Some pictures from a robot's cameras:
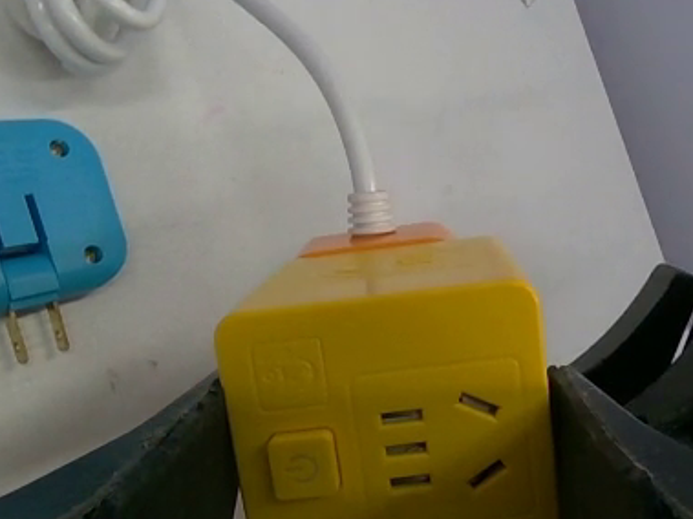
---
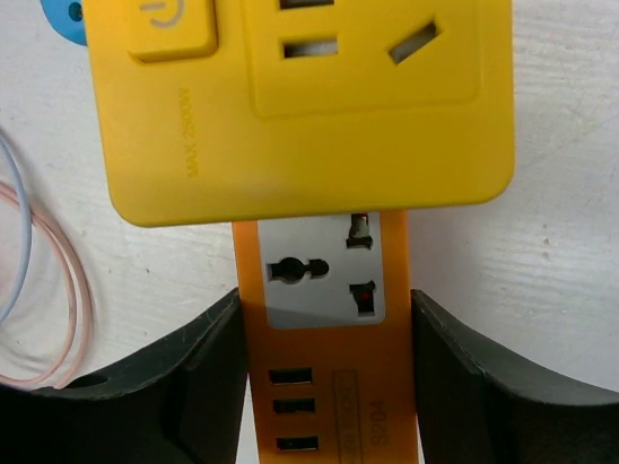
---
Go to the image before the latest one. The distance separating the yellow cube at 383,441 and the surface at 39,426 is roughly 5.7 inches.
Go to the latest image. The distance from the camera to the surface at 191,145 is 3.6 inches.
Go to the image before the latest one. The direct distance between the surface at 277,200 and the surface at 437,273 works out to 7.2 inches.
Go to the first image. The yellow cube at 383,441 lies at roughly 5.1 inches from the camera.
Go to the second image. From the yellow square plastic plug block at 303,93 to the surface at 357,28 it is 0.6 inches.
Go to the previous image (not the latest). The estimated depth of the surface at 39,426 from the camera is 9.1 inches.
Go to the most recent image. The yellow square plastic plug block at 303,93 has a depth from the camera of 3.4 inches.
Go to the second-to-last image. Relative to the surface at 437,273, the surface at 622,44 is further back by 18.4 inches.
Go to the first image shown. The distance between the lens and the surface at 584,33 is 22.3 inches.
